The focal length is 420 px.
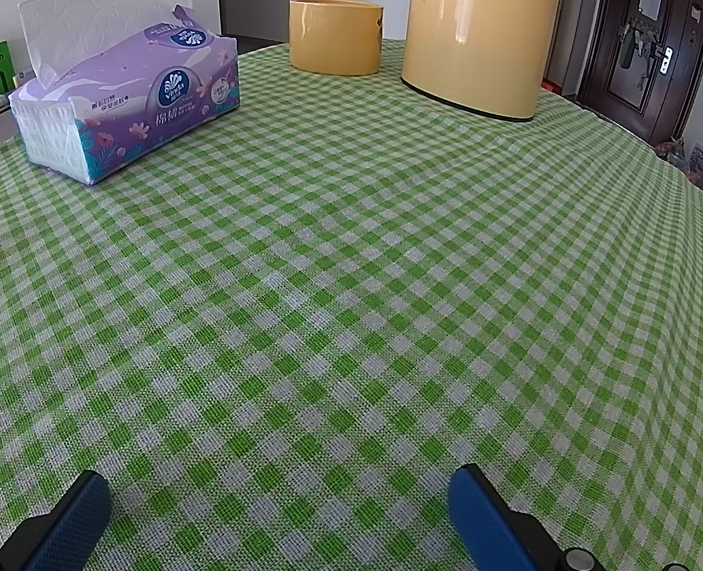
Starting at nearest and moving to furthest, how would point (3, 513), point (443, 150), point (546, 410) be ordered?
point (3, 513)
point (546, 410)
point (443, 150)

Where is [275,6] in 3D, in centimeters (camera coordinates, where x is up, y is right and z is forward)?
(220.0, -46.4, 269.8)

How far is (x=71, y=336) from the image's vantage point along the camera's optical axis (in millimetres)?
131

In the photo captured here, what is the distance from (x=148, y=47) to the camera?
0.634 feet

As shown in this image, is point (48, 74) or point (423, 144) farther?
point (423, 144)

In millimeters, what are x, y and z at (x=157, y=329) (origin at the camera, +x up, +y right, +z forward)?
(-15, -69, 139)

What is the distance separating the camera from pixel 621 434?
0.132 m

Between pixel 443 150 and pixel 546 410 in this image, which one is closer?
pixel 546 410

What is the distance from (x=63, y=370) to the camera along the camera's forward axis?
12.1 centimetres

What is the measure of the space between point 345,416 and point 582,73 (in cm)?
203.6

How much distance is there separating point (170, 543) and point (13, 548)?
0.154 feet

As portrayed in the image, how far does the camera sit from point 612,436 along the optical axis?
131 mm

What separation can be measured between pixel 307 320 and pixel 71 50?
20.5 centimetres

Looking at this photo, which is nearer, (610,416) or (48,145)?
(610,416)

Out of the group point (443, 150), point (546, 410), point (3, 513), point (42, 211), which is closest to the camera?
point (3, 513)

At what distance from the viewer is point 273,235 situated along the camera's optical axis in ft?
0.597

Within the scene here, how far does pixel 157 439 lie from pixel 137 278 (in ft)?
0.243

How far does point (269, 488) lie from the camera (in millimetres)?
105

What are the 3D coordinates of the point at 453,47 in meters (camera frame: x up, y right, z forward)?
(0.200, 0.092, 0.304)

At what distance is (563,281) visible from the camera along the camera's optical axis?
7.41 inches

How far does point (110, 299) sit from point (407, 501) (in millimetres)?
132

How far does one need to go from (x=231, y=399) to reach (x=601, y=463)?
0.133m

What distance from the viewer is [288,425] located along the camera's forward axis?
0.392 feet
